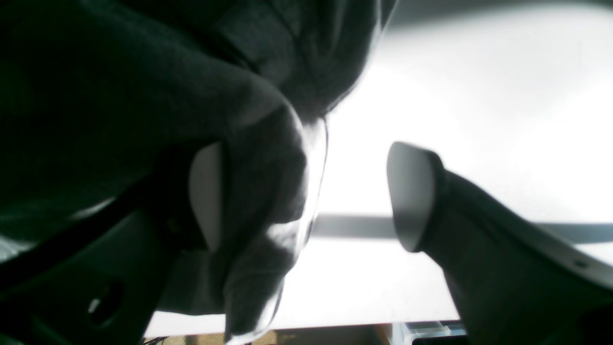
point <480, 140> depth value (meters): 0.185
